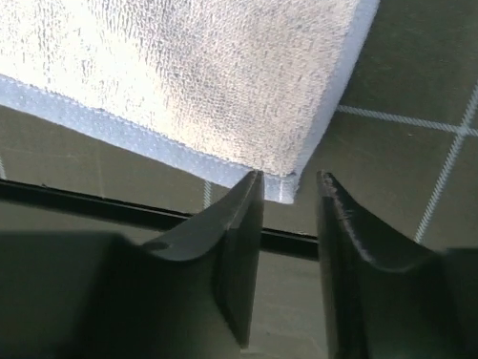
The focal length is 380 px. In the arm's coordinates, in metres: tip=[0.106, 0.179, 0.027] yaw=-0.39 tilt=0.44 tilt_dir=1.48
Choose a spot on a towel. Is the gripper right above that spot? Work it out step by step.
Towel: at (191, 38)
Going straight down, the gripper lands at: (294, 161)
Error right in the image ≈ -0.039 m
Error up in the image ≈ 0.053 m
Image right, in the arm's axes = (cos(yaw), sin(yaw)) = (cos(-0.39), sin(-0.39)) = (0.925, -0.380)
Image up, in the arm's axes = (-sin(yaw), cos(yaw)) = (0.380, 0.925)
Move = error right × image right + error up × image up = -0.039 × (0.925, -0.380) + 0.053 × (0.380, 0.925) = (-0.016, 0.064) m
New position = tip + move = (0.106, 0.179) + (-0.016, 0.064) = (0.090, 0.243) m
Length of the move = √((-0.016)² + 0.064²) = 0.066 m
Lined up (within 0.02 m)? 0.066 ≥ 0.02, so no
